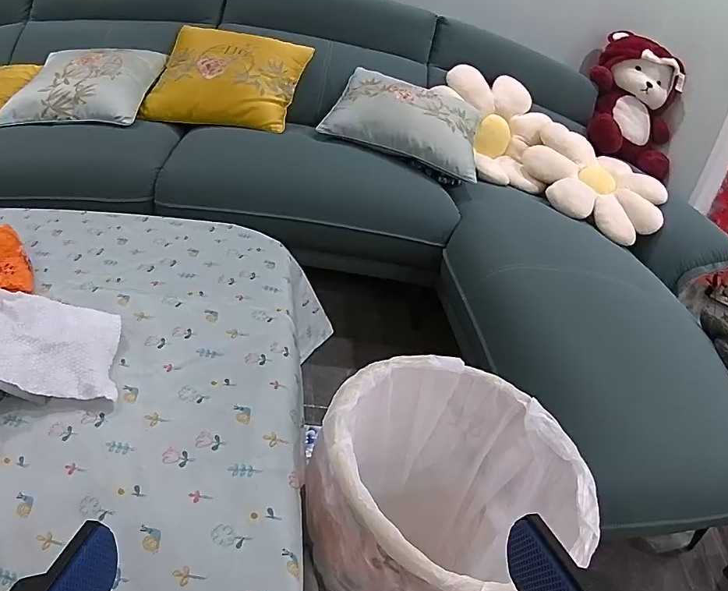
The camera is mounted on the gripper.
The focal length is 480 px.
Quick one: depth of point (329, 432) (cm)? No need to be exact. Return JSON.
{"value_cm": 36}
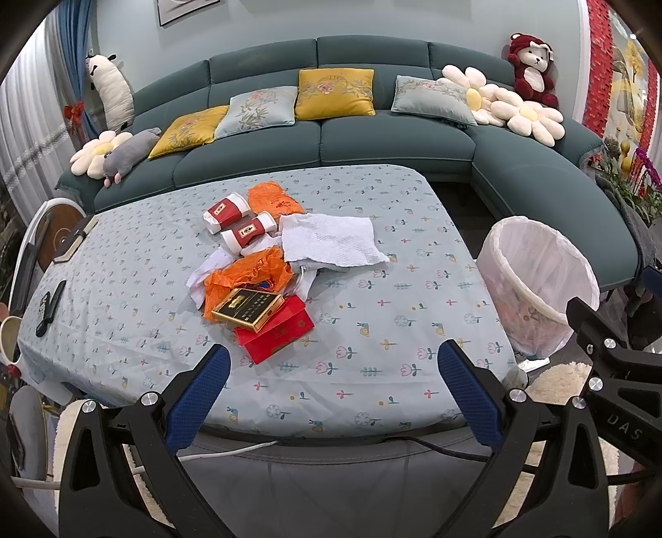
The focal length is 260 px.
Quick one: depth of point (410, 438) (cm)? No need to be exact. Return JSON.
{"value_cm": 22}
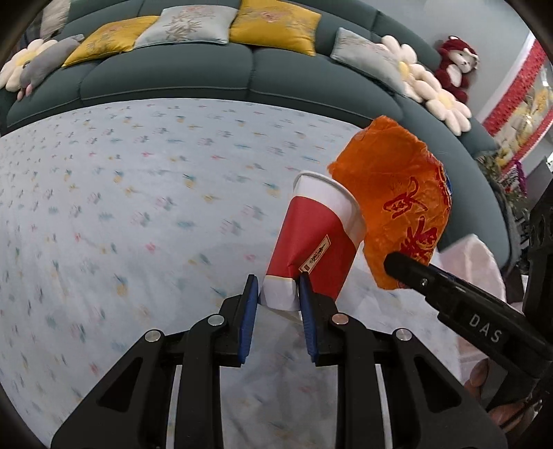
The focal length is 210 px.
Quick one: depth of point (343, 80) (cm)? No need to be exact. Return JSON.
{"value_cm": 70}
